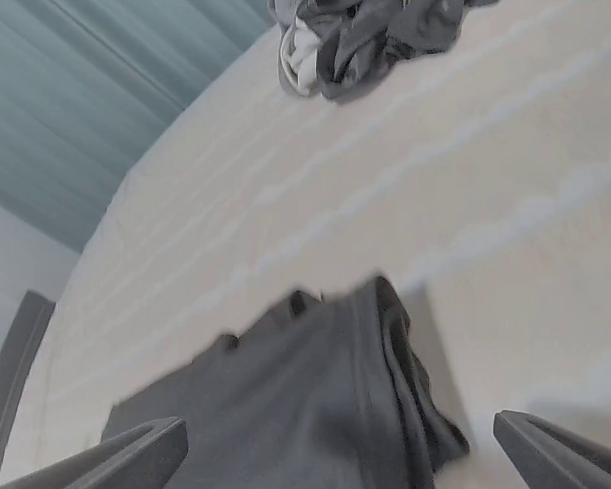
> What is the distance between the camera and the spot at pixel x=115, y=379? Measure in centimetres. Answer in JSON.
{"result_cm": 35.4}
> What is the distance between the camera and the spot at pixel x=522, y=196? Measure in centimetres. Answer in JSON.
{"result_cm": 13.8}
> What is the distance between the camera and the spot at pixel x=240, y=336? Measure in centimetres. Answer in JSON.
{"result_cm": 21.7}
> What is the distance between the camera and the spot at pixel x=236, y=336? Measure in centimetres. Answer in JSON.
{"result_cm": 22.0}
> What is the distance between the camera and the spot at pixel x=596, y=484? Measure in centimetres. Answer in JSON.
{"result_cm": 4.3}
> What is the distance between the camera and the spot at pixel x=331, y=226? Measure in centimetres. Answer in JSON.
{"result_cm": 22.4}
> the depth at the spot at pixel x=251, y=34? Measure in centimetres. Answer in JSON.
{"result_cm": 135.2}
